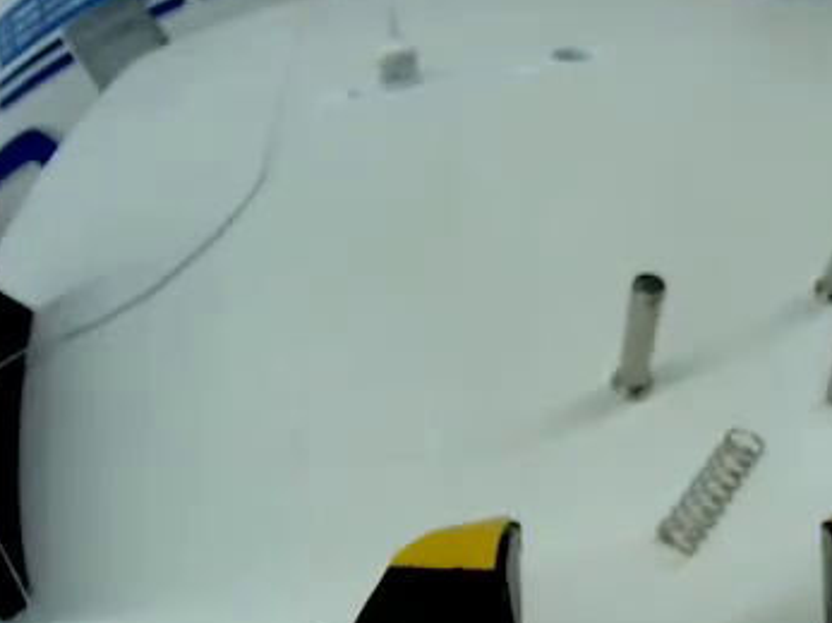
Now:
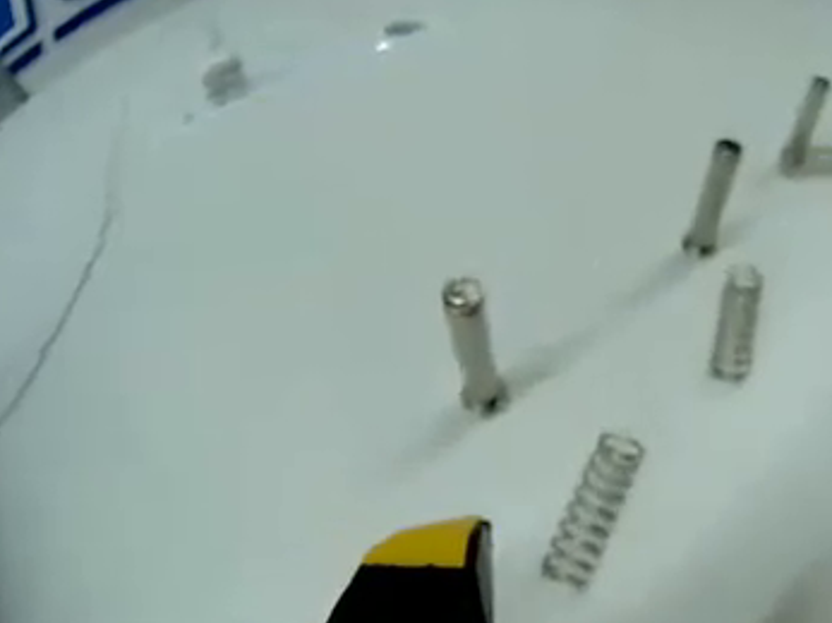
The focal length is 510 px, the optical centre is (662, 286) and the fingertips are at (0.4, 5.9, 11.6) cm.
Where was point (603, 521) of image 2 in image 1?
[716, 503]
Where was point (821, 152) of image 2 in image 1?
out of view
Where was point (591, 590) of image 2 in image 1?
[697, 560]
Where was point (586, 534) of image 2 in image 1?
[700, 511]
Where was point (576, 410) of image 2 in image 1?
[709, 409]
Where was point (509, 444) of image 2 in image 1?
[645, 429]
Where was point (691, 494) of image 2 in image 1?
[796, 495]
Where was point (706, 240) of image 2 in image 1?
out of view
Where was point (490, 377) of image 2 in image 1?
[643, 366]
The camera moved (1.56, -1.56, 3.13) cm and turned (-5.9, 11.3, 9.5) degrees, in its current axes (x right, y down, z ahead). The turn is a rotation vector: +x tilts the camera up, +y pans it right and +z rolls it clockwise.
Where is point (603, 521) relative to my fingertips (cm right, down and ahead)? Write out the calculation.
Same point in image 1: (716, 503)
Lens distortion: large, but it has little effect on this depth
Without the rotation = (716, 503) rotated by (5.9, -11.3, -9.5) degrees = (645, 439)
Shift in y = 439 - 521 = -82 px
Pixels from centre = 439 - 286 = 153 px
Depth = (focal length * move down - pixels from centre * move ahead) / shift = (510 * (-1.56) - 153 * 3.13) / (-82) = (-795.6 - 478.89) / (-82) = -1274.49 / (-82) = 15.5 cm
Right of the camera: about -2.0 cm
Down from the camera: about 7.8 cm
Offset = (right, down, depth) - fingertips = (-2.0, 7.8, 15.5) - (0.4, 5.9, 11.6) = (-2.4, 1.9, 3.9) cm
If I closed now, would that point be between the fingertips? no
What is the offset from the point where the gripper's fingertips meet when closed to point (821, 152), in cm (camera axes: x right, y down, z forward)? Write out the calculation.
Same point in image 1: out of view, so can't triangulate
Depth: about 30.7 cm
Right of the camera: about 10.1 cm
Down from the camera: about -8.6 cm
Offset = (right, down, depth) - fingertips = (10.1, -8.6, 30.7) - (0.4, 5.9, 11.6) = (9.7, -14.5, 19.1) cm
If I closed now, would that point be between the fingertips? no
